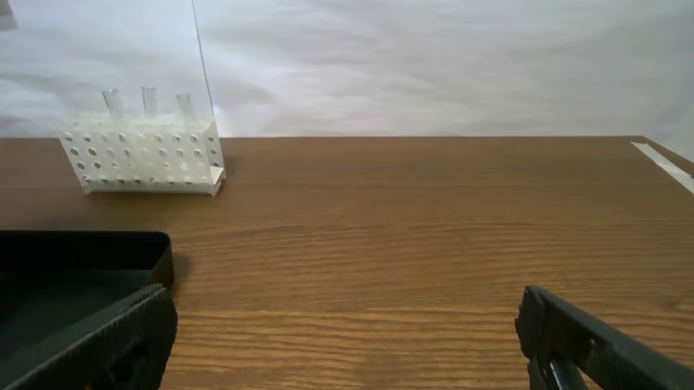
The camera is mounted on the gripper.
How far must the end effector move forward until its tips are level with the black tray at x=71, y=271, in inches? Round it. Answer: In the pointing direction, the distance still to close between the jaws and the black tray at x=71, y=271 is 6 in.
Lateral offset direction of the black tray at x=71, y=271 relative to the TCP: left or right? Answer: To line up with the black tray at x=71, y=271, the gripper must shift left.
